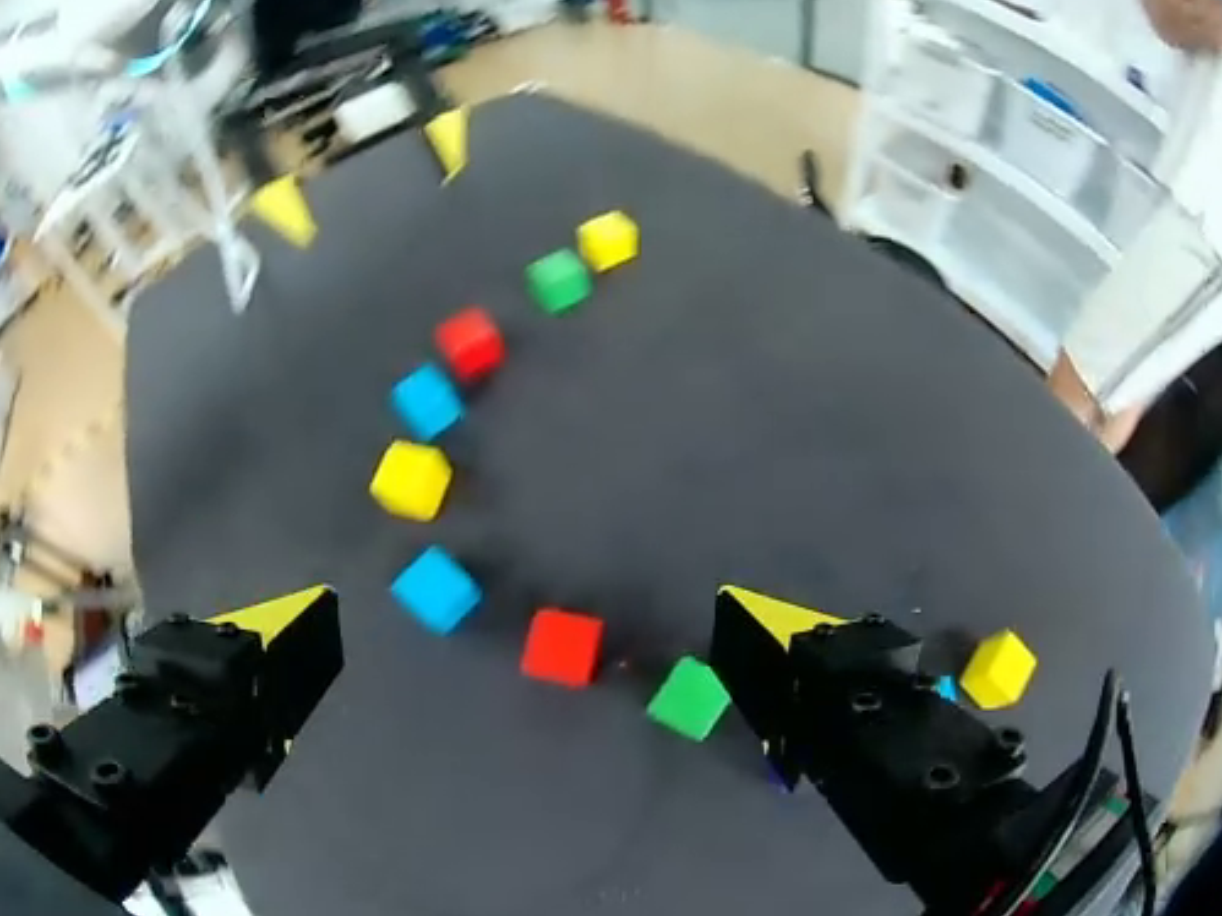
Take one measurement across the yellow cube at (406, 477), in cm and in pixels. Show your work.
Actual span ~ 4.1 cm
Edge pixels: (377, 466), (443, 491)
Span in the image = sqrt((443 - 377)**2 + (491 - 466)**2) = 71 px
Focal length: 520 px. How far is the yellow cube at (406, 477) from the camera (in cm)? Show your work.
Depth = focal length * actual span / span in the image = 520 * 4.1 / 71 = 30.0 cm
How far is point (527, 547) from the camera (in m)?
0.282
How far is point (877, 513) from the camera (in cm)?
25.9
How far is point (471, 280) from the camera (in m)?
0.423
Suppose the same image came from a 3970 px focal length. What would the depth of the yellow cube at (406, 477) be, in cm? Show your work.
Depth = focal length * actual span / span in the image = 3970 * 4.1 / 71 = 229.3 cm
